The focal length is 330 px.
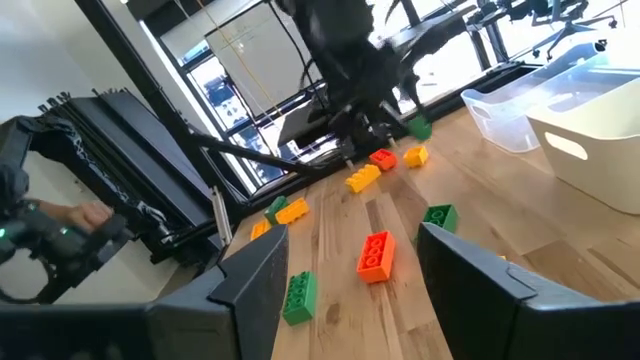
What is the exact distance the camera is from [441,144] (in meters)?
0.605

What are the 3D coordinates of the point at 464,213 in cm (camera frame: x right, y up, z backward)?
(16.9, -4.0, -39.8)

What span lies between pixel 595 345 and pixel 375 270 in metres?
0.326

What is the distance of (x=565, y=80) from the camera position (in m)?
0.529

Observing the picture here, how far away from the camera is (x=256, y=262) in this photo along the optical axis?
0.253ft

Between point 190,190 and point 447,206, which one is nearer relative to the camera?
point 447,206

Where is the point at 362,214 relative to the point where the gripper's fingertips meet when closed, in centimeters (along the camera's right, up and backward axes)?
(4.7, -3.6, -41.6)

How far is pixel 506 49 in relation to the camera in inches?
109.65

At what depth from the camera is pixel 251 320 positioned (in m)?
0.070

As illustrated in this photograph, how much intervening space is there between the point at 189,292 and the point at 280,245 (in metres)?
0.031

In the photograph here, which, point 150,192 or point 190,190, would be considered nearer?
point 150,192

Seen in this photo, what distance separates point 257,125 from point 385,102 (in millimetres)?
3181

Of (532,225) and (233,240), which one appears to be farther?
(233,240)

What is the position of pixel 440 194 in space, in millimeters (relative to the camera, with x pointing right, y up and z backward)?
(161, -20, -460)

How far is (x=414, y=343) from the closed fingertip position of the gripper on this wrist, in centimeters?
22.1

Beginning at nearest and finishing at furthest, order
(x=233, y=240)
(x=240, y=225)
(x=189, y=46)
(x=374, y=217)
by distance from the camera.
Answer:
(x=374, y=217)
(x=233, y=240)
(x=240, y=225)
(x=189, y=46)

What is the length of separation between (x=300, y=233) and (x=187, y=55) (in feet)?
10.994

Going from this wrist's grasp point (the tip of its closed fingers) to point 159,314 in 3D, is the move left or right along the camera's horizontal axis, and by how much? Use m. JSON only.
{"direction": "left", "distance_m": 0.031}

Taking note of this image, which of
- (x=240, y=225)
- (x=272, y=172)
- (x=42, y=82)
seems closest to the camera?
(x=240, y=225)

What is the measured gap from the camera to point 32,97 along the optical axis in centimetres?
213.0

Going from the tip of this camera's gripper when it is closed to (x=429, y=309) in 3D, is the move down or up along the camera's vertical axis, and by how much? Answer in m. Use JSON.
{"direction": "down", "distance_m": 0.102}

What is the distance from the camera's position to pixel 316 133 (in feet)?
3.783

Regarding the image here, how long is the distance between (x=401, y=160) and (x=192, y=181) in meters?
2.491

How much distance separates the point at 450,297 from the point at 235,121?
364.2 cm

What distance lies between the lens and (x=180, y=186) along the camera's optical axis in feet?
9.003

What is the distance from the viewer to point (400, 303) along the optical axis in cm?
32.7

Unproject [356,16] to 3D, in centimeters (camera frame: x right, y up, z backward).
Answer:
(3.3, 17.9, -35.4)
